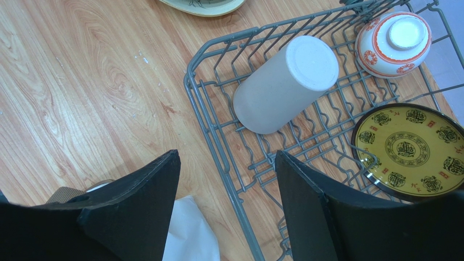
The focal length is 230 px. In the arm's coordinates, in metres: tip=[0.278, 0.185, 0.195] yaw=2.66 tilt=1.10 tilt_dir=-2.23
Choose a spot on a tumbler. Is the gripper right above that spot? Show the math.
Tumbler: pixel (286, 81)
Spot straight below the gripper: (187, 166)
Gap right in the image ≈ 0.074 m
Gap up in the image ≈ 0.077 m
Image right, in the arm's axes = (cos(yaw), sin(yaw)) = (cos(2.66), sin(2.66)) = (-0.886, 0.463)
Image up, in the arm's axes = (-sin(yaw), cos(yaw)) = (-0.463, -0.886)
Move = gap right × image right + gap up × image up = 0.074 × (-0.886, 0.463) + 0.077 × (-0.463, -0.886) = (-0.101, -0.034) m
Goal = tip + move = (0.278, 0.185) + (-0.101, -0.034) = (0.177, 0.151) m
Length of the move = √((-0.101)² + (-0.034)²) = 0.107 m
Lined up (within 0.02 m)? 0.107 ≥ 0.02, so no
